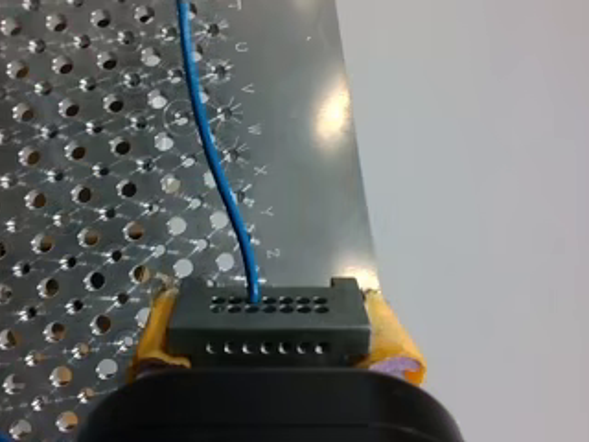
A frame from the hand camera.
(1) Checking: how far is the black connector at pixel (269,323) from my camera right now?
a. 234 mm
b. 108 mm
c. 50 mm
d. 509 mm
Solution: b
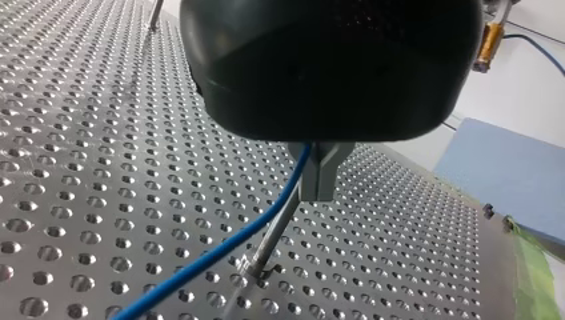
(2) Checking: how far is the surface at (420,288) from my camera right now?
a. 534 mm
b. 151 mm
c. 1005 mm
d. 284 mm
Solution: d
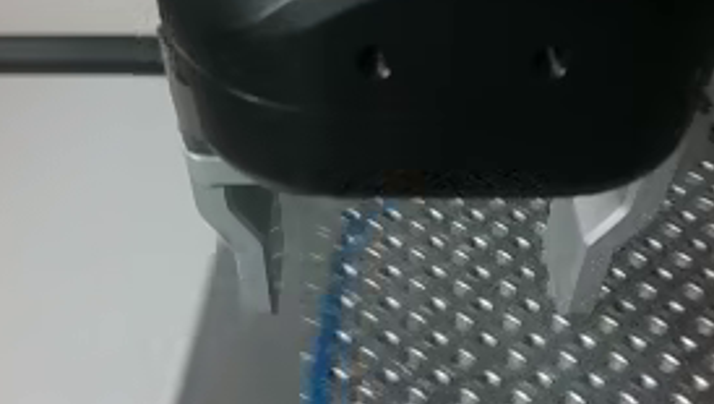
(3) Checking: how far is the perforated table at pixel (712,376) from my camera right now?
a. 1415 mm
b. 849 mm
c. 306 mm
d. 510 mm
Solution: c
